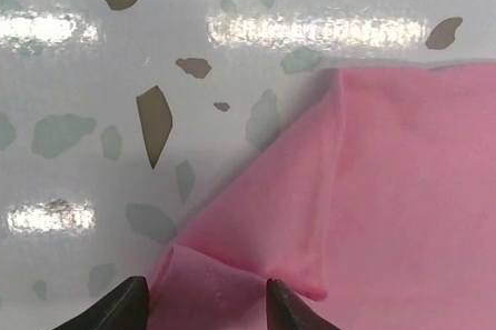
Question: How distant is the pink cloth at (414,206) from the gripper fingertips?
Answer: ~0.089m

